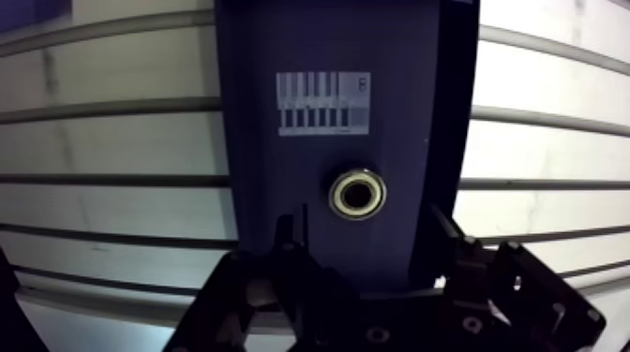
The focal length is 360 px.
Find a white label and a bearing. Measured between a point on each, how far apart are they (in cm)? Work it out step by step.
White label: pixel (323, 104), depth ≈ 19.2 cm
Bearing: pixel (358, 194), depth ≈ 21.1 cm
Offset in the image plane ≈ 5.4 cm
Depth offset = 21.1 − 19.2 = 1.9 cm
Straight-line distance = √(offset in the image plane² + depth offset²) = √(5.4² + 1.9²) = 5.7 cm
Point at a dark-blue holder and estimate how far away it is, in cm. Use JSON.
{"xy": [413, 112], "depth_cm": 19.4}
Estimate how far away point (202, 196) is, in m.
0.23
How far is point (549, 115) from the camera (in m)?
0.20
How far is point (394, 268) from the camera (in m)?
0.25
